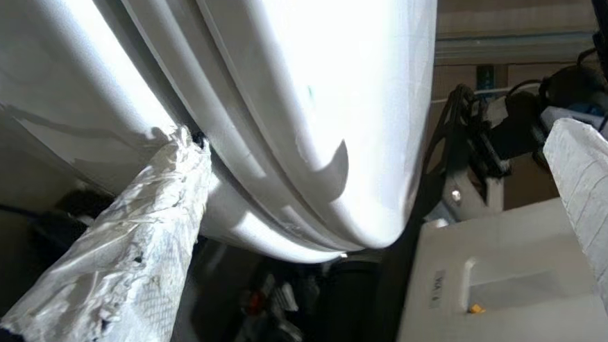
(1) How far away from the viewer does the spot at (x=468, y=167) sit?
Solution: 60.1 centimeters.
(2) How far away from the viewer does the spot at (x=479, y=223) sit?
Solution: 43.2 centimeters.
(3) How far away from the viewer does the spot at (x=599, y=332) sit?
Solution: 27.6 centimeters.
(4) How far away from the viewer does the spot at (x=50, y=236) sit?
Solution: 43.9 centimeters.
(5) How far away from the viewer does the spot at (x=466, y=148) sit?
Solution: 60.9 centimeters.
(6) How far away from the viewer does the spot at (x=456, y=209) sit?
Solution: 53.3 centimeters.
